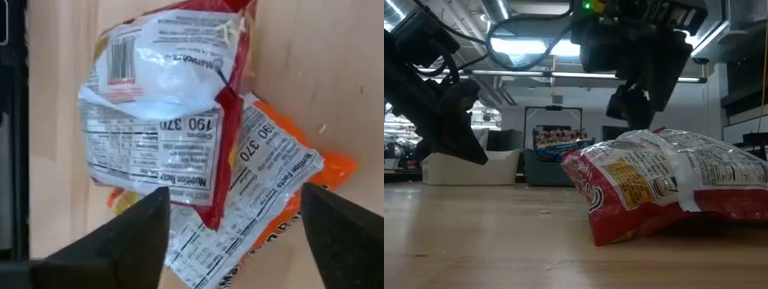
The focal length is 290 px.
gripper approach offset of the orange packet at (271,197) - 46 mm
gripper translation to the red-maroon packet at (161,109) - 32 mm left, 28 mm up, 40 mm forward
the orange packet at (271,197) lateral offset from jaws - 25 mm right
